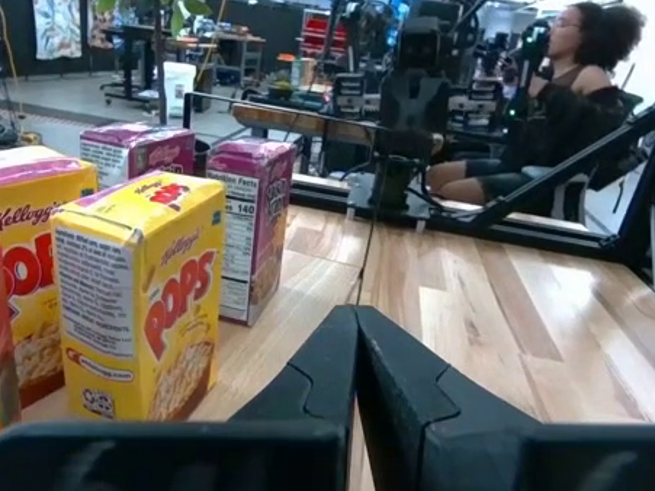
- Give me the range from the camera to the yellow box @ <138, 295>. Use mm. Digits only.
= 178
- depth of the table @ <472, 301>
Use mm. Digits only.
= 530
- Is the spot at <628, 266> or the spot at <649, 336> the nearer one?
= spot at <649, 336>
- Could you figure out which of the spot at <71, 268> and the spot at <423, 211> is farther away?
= spot at <423, 211>
